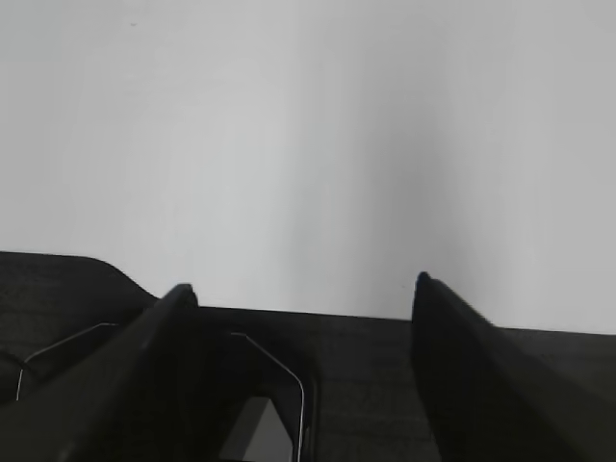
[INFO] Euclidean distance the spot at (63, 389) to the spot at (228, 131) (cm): 23.0
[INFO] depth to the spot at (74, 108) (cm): 29.5
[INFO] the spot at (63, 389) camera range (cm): 7.3
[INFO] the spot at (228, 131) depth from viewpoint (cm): 28.9
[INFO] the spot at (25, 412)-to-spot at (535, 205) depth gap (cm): 20.9
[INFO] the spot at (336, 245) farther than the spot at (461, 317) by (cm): 18.0
